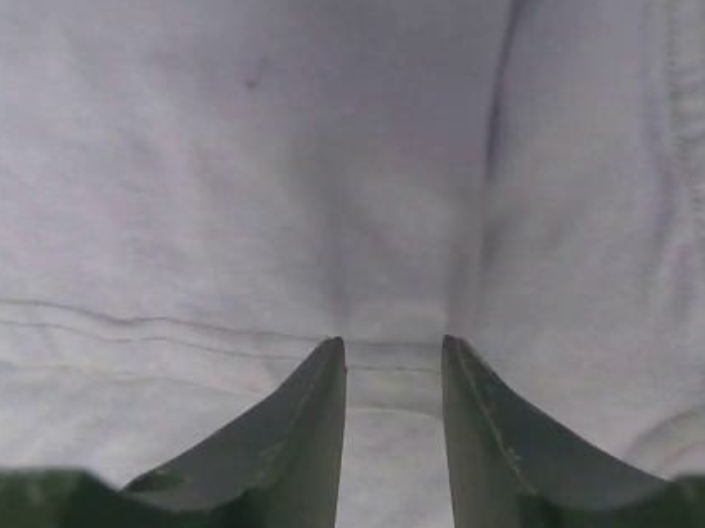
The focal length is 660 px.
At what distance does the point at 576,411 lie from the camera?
0.16 meters

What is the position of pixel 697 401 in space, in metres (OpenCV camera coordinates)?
(0.086, 0.034, 0.154)

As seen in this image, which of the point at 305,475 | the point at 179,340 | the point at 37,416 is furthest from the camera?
the point at 37,416

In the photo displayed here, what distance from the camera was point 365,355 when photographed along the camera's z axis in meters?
0.17

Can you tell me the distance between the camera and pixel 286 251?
0.15 metres

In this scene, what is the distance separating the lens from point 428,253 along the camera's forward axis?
0.15 m

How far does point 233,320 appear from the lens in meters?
0.17

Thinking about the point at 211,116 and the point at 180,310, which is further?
the point at 180,310

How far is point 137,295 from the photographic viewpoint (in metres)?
0.17

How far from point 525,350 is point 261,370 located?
69 mm

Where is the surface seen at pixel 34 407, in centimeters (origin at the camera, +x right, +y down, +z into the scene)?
(-9.3, 4.2, 19.5)

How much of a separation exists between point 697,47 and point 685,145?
0.02 metres

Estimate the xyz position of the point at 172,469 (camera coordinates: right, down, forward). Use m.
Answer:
(-0.021, 0.024, 0.077)

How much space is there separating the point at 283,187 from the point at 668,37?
0.08 metres

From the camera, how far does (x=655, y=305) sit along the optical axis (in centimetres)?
14.3

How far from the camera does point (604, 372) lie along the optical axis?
154 mm

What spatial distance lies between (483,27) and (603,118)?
3.0 centimetres

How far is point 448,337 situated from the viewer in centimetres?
15.0

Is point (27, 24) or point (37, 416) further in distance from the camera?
point (37, 416)

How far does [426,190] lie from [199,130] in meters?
0.05

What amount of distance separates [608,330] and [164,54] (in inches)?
4.57

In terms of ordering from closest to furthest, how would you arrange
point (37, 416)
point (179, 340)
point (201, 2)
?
point (201, 2) → point (179, 340) → point (37, 416)

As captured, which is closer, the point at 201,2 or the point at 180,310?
the point at 201,2
